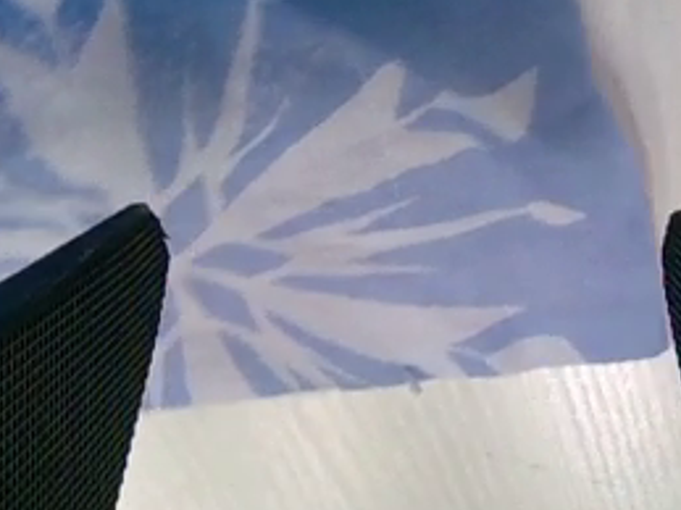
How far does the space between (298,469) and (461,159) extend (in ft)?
0.336

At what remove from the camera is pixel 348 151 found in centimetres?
19.7

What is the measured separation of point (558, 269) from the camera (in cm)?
21.2

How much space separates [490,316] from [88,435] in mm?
116

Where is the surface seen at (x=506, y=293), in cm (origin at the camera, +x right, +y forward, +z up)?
(3.5, 21.7, -0.8)

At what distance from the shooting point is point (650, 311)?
217 mm

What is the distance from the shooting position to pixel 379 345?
23.1 cm

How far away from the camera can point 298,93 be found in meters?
0.189

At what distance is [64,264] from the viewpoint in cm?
12.3

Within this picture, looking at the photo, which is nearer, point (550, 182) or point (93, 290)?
point (93, 290)

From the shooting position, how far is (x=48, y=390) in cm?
11.1

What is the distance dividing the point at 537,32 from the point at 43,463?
0.109 metres

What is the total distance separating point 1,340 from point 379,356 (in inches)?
5.54

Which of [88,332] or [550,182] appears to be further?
[550,182]

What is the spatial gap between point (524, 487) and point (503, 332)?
54mm

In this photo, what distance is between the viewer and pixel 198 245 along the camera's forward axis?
0.217 m

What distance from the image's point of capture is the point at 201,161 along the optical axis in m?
0.202

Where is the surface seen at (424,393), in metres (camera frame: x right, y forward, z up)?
(0.020, 0.240, -0.031)

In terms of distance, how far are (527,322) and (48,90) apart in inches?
4.26

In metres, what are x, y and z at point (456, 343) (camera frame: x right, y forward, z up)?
(0.026, 0.229, -0.019)
